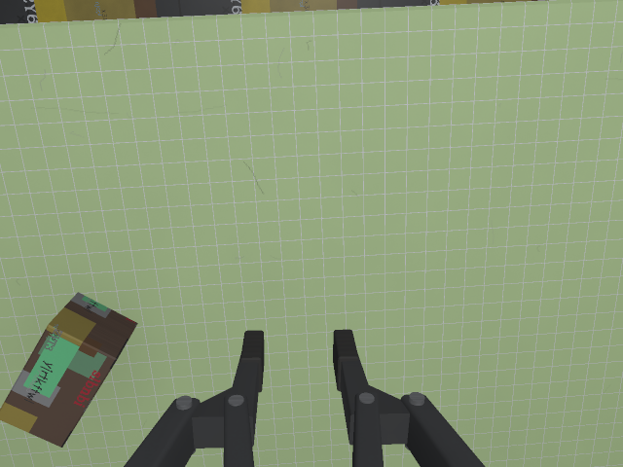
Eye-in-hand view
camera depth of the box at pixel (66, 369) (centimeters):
25.8
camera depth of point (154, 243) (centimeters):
28.2
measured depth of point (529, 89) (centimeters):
26.8
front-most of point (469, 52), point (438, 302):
point (469, 52)
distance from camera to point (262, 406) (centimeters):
31.9
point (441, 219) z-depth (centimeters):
28.8
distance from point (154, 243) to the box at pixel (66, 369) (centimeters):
7.8
